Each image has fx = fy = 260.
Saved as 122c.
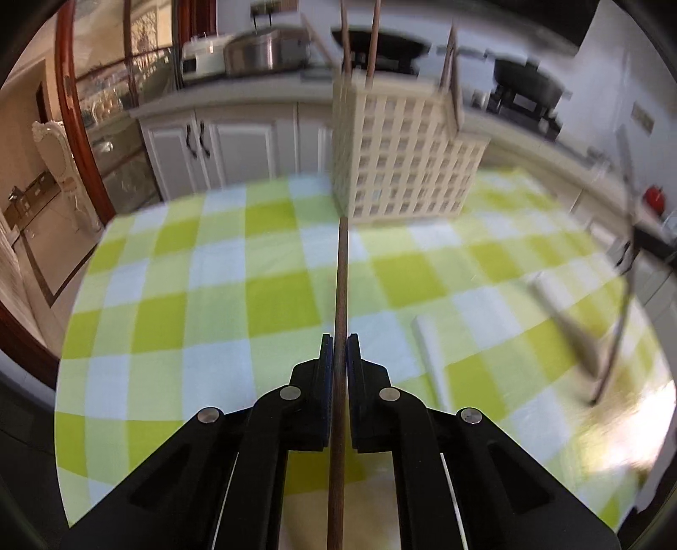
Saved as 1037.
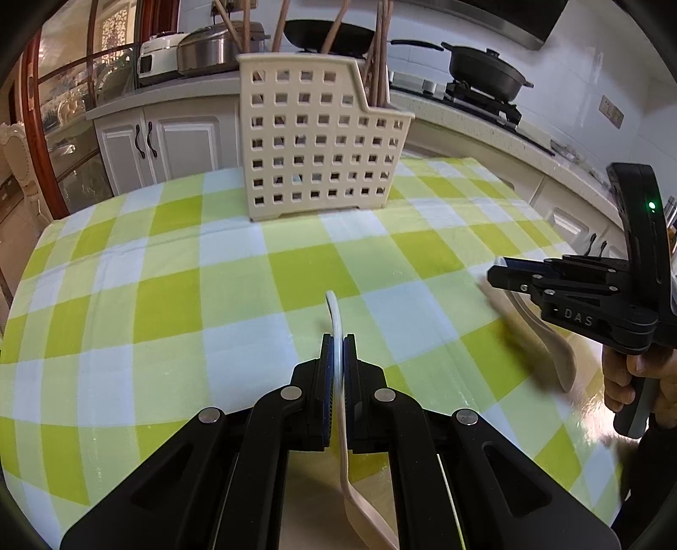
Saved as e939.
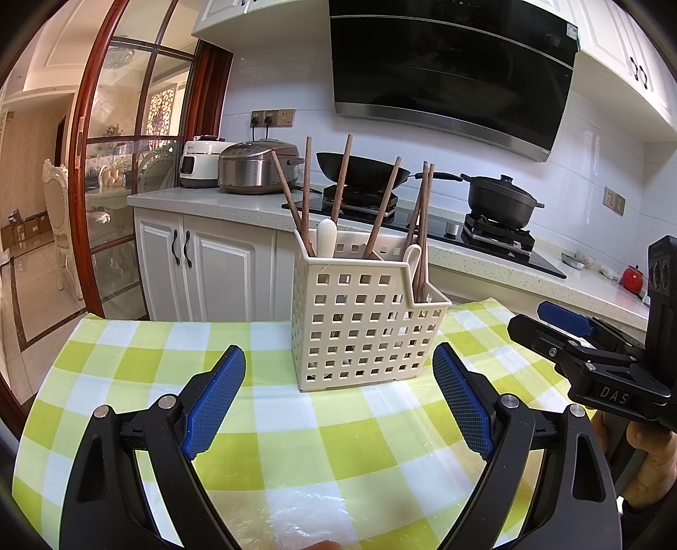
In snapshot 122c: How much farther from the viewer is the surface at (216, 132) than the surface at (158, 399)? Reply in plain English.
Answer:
507 mm more distance.
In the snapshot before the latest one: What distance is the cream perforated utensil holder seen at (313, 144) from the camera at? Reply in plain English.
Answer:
Close to 186 mm.
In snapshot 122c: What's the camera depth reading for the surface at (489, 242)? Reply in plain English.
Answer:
The depth is 269 mm.
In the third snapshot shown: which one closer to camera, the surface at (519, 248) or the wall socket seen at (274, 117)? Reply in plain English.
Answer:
The surface at (519, 248), I think.
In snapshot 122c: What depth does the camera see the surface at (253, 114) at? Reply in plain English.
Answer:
Maybe 573 mm.
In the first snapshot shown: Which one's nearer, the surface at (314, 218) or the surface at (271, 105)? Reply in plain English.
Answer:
The surface at (314, 218) is closer.
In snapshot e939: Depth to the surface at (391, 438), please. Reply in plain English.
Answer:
The surface at (391, 438) sits about 205 mm away.
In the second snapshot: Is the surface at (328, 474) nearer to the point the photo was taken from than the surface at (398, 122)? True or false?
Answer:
True
